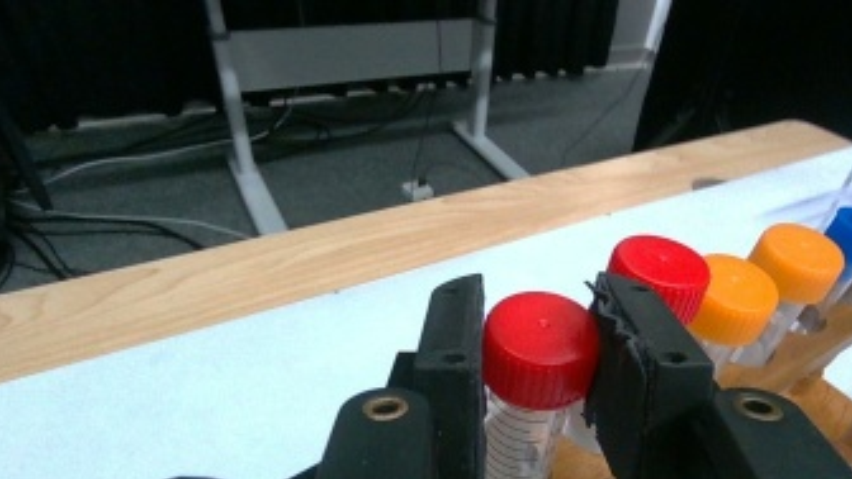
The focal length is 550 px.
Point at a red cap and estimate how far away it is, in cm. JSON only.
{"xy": [541, 335], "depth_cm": 8.8}
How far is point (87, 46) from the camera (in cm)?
160.3
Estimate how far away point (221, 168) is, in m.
1.619
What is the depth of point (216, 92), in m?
1.830
